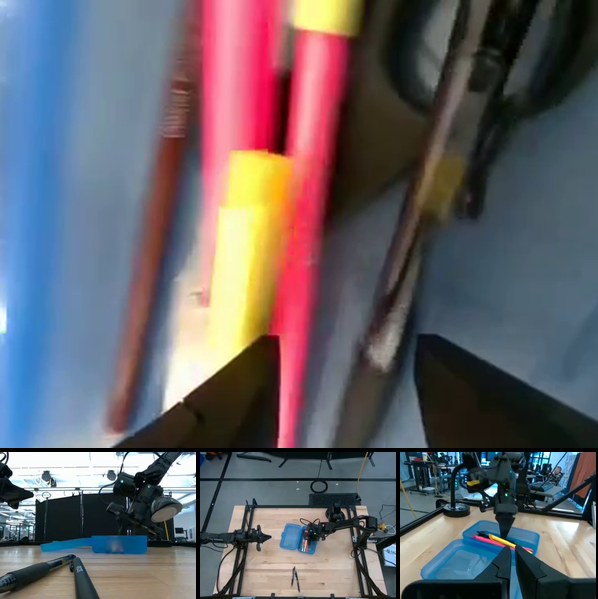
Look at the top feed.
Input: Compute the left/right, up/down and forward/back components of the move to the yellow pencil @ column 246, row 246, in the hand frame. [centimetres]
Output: 2.0 centimeters to the left, 2.5 centimeters up, 0.5 centimeters back.
